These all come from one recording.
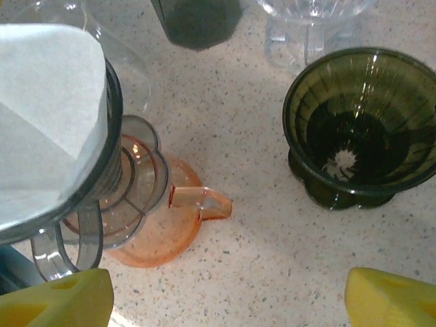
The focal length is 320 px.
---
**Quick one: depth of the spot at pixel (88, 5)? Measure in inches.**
16.2 in

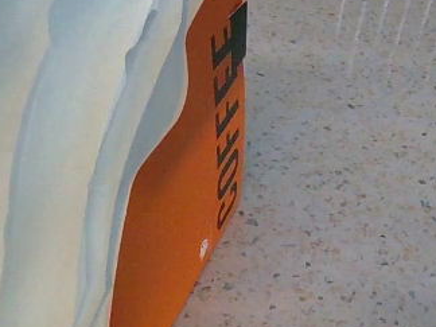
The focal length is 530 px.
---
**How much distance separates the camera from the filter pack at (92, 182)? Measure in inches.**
5.1 in

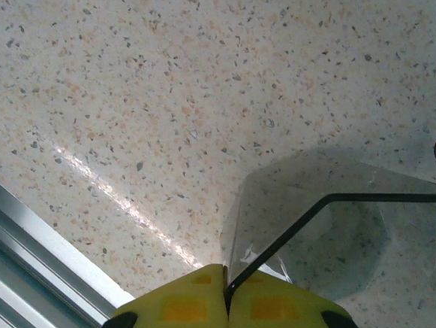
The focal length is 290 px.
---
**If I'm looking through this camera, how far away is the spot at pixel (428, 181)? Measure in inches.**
6.2 in

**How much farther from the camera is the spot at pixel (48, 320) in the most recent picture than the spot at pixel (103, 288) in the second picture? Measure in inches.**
1.7 in

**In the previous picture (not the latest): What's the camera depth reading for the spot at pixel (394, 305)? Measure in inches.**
7.9 in

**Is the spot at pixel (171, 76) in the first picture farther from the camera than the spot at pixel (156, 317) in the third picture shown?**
Yes

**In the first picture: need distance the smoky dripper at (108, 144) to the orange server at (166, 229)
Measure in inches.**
6.3 in

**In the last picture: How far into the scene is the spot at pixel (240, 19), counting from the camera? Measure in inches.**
6.3 in

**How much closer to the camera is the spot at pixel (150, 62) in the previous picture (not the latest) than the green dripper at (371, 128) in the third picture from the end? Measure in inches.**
4.5 in

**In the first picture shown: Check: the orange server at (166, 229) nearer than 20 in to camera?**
Yes

